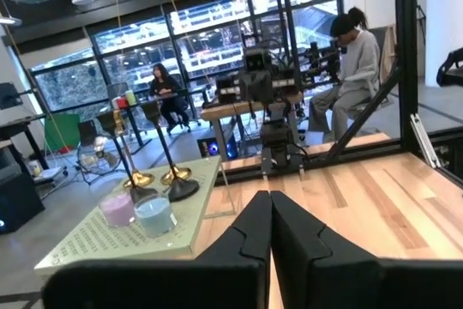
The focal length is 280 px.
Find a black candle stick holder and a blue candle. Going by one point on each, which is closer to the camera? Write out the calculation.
Black candle stick holder: pixel (183, 185), depth ≈ 49.2 cm
Blue candle: pixel (153, 209), depth ≈ 39.3 cm
Comparison: 39.3 < 49.2
Closer: blue candle
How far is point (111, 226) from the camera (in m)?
0.442
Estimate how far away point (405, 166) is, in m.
0.719
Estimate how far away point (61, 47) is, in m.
4.389
